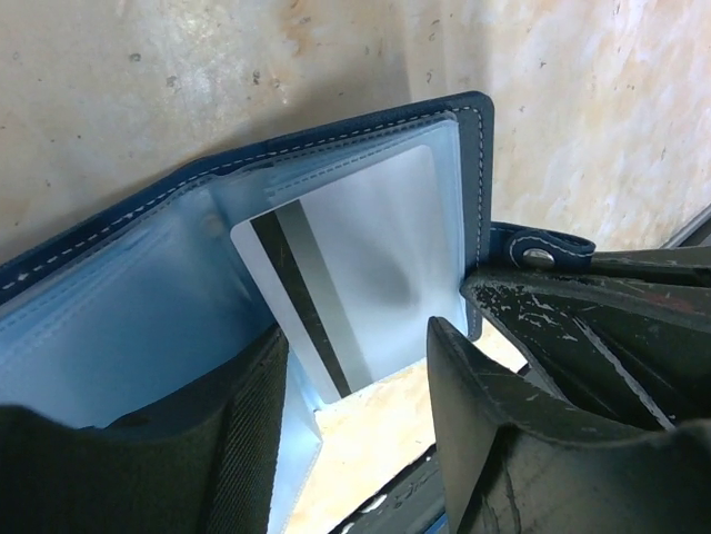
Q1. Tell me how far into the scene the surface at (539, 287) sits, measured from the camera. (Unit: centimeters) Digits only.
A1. 14.3

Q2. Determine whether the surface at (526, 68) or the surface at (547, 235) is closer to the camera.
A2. surface at (547, 235)

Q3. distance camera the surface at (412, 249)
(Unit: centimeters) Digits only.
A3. 14.5

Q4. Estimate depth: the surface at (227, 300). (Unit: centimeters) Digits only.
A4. 12.6

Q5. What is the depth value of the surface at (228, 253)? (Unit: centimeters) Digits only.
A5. 12.2

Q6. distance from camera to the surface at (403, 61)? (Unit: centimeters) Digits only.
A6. 14.5

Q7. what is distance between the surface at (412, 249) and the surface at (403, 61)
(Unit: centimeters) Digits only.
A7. 5.7

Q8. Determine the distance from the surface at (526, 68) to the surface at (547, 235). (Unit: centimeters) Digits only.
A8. 7.5

